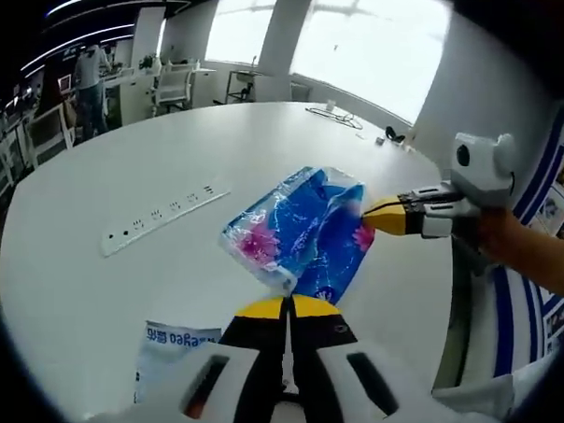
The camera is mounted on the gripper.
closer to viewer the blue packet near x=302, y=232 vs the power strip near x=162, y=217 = blue packet
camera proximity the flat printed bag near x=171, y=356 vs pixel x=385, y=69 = flat printed bag near x=171, y=356
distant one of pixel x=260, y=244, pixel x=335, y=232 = pixel x=335, y=232
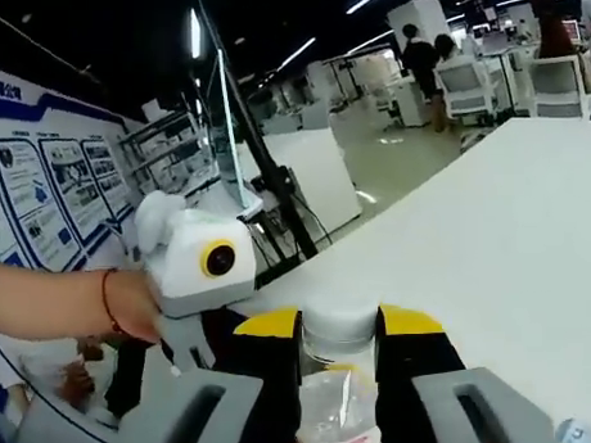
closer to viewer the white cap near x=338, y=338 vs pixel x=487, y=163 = white cap near x=338, y=338
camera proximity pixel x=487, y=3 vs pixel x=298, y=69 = pixel x=487, y=3
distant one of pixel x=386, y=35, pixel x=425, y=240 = pixel x=386, y=35
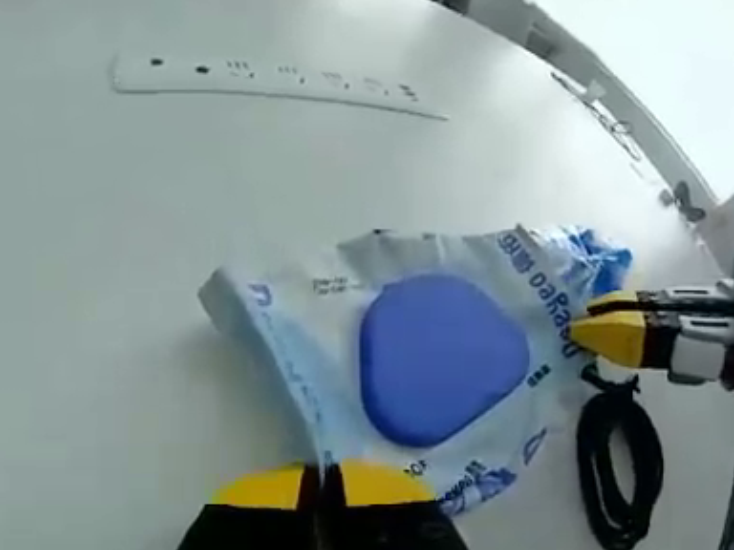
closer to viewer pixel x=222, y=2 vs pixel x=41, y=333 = pixel x=41, y=333
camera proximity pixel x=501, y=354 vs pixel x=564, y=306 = pixel x=501, y=354
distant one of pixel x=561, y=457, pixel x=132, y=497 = pixel x=561, y=457
